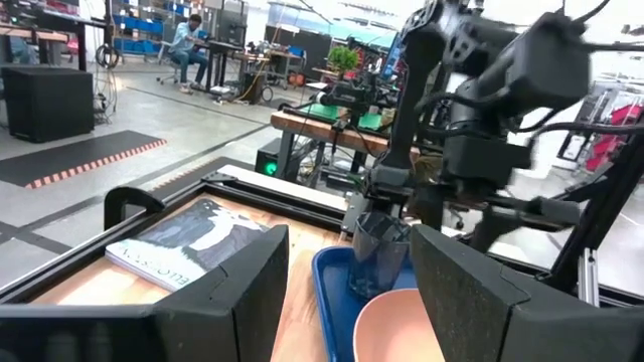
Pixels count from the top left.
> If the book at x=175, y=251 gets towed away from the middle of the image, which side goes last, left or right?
right
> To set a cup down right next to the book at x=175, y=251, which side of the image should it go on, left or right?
left
